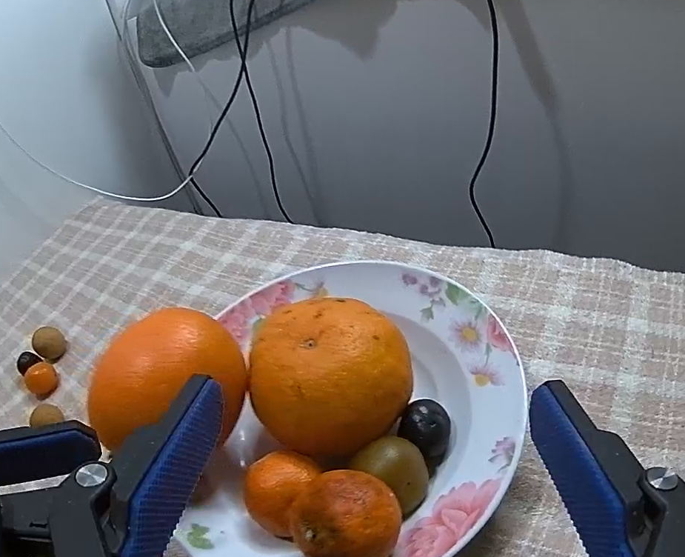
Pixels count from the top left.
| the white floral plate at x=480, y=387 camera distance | 189 millimetres |
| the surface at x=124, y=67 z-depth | 536 millimetres |
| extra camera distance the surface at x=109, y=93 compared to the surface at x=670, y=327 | 327 millimetres |
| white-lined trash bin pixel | no white-lined trash bin visible |
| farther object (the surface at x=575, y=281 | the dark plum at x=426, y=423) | the surface at x=575, y=281 |
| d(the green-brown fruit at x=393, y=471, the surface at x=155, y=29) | 549 millimetres |
